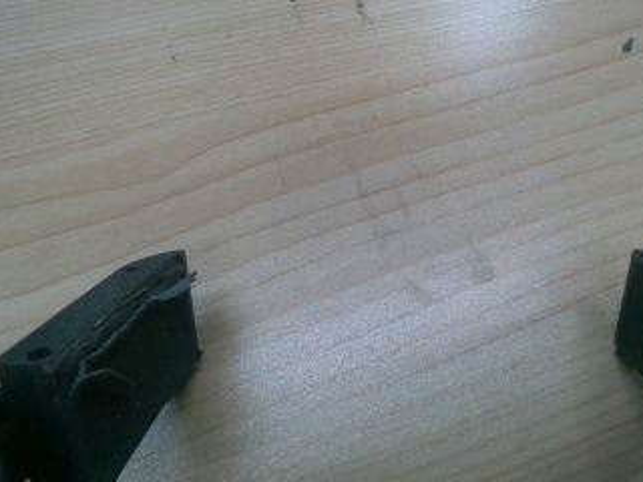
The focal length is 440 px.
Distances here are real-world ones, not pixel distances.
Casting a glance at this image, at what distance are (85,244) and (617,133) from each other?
0.149m

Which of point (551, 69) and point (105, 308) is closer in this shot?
point (105, 308)

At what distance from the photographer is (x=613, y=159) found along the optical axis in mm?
117

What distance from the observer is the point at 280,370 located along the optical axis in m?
0.100

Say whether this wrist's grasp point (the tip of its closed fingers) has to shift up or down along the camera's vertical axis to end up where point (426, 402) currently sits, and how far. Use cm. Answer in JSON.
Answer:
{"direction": "down", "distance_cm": 2.8}

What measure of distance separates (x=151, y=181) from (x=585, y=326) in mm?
117

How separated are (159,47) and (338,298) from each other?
102mm

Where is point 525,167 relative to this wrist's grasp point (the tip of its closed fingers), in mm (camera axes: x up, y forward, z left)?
(28, 5, -37)

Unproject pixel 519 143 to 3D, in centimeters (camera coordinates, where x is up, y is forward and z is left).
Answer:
(2.8, 12.1, -5.7)

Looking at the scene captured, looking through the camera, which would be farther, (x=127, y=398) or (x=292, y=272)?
(x=292, y=272)

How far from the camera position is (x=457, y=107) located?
0.127 m

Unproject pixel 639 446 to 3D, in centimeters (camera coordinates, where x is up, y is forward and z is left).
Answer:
(-4.5, 8.8, -6.9)

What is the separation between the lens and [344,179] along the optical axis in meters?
0.119

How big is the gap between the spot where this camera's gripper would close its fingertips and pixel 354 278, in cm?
1.2

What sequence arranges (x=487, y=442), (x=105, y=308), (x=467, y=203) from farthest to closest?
(x=467, y=203) → (x=487, y=442) → (x=105, y=308)

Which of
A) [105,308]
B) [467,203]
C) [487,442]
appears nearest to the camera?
[105,308]

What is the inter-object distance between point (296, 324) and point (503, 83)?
0.096 m

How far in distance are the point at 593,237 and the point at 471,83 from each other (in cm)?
5.9

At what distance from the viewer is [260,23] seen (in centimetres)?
14.6

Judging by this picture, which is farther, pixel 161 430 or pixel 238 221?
pixel 238 221

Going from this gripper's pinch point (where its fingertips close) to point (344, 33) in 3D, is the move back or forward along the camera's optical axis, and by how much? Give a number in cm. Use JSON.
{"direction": "forward", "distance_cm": 3.0}

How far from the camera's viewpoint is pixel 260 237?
113 mm

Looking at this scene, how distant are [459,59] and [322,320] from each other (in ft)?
0.305

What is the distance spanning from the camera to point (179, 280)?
85 millimetres

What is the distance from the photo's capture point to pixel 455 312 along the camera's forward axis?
0.103m

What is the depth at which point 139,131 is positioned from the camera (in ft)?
0.422

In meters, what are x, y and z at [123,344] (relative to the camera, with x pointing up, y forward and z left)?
(-0.016, 0.068, 0.030)
